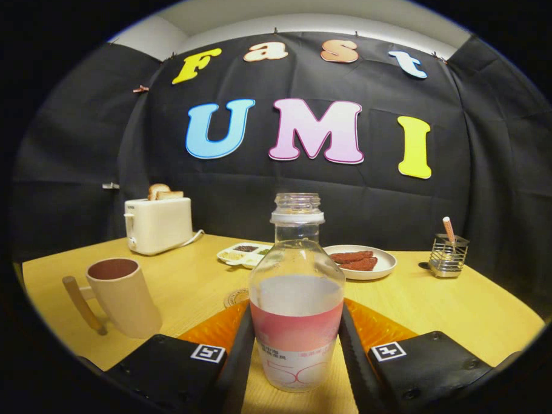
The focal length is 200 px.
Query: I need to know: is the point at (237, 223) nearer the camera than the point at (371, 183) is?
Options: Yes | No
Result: No
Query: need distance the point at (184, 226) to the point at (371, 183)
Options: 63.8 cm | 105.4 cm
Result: 63.8 cm
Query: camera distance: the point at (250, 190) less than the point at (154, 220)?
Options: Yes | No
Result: No
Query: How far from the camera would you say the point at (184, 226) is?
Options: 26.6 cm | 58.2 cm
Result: 58.2 cm
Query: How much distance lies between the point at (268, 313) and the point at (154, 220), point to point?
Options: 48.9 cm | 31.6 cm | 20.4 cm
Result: 48.9 cm
